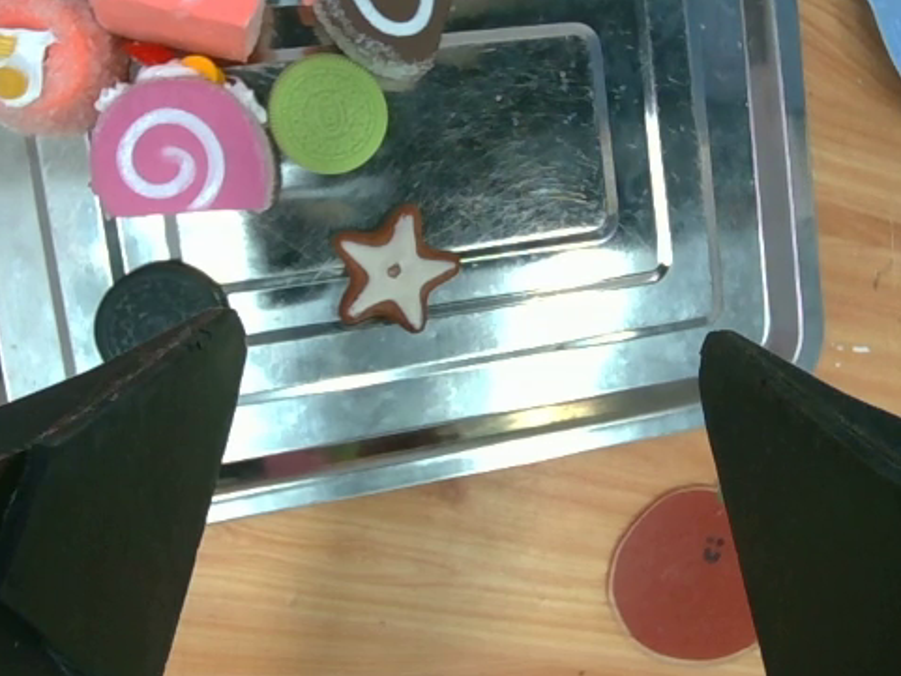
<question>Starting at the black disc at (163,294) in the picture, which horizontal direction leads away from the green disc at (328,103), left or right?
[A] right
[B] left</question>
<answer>[B]</answer>
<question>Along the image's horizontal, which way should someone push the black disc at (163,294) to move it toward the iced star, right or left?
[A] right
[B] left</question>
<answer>[A]</answer>
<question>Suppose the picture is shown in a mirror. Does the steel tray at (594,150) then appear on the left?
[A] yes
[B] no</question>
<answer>[A]</answer>
